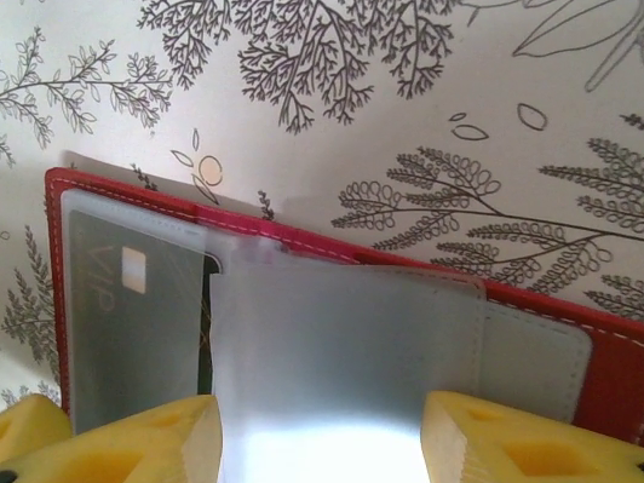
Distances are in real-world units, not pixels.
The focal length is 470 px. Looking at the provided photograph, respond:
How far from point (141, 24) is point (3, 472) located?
0.328ft

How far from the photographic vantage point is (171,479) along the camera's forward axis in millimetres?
64

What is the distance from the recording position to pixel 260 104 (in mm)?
103

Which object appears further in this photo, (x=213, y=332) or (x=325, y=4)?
(x=213, y=332)

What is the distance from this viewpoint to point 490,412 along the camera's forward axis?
8.0cm

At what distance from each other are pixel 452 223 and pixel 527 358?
28 millimetres

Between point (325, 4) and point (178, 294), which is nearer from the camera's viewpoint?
point (325, 4)

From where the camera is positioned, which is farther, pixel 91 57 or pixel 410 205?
pixel 91 57

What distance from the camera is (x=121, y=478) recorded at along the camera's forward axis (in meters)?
0.07

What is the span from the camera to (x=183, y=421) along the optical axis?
7.8 cm

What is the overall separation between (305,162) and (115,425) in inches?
2.39

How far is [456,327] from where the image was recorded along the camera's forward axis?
0.290 feet

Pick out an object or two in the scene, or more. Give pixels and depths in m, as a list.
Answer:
- holder (642, 368): 0.076 m

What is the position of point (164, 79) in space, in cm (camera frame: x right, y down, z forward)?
(-3.9, -4.0, 11.6)

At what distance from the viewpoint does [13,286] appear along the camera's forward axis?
6.91 inches

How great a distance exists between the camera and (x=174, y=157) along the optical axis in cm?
12.0

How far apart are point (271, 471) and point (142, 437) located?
54 mm

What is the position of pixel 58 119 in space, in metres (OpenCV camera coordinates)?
(-0.079, -0.037, 0.140)
